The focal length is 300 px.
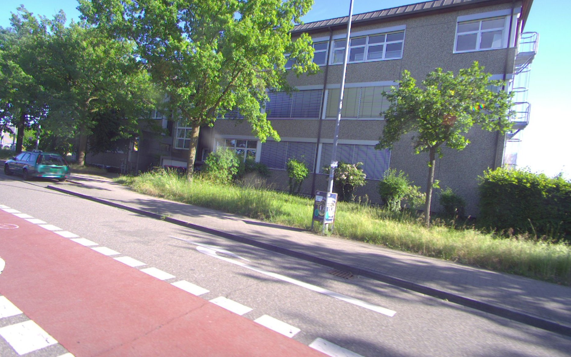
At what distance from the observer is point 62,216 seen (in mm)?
7689

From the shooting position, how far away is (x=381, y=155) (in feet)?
63.8

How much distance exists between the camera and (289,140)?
23.0m

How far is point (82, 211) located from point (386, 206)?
14.1 meters

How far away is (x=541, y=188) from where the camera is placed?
33.7 feet

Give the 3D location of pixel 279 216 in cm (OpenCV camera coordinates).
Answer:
(-20, 130, 1078)

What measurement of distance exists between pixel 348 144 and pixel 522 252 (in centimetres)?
1402

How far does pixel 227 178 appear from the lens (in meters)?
19.2

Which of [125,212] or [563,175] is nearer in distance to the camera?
[125,212]

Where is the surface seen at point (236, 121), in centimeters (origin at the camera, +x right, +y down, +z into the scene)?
(-365, -406, 2259)

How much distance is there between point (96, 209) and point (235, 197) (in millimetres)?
5309

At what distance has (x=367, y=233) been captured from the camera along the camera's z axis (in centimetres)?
910

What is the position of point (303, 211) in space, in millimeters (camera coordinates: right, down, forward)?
(704, 1251, 11873)

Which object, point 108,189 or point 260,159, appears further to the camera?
point 260,159

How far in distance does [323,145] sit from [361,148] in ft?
9.07

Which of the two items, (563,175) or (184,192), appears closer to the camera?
(563,175)

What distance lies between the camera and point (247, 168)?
20.9 m

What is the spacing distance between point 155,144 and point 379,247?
24.9 m

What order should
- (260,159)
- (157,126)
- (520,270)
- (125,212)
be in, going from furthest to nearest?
1. (157,126)
2. (260,159)
3. (125,212)
4. (520,270)

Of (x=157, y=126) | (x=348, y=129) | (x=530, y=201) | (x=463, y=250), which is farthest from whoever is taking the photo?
(x=157, y=126)

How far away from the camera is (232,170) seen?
18816 mm

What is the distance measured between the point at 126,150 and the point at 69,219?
24.9 metres

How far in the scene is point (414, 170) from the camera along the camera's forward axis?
18290 millimetres
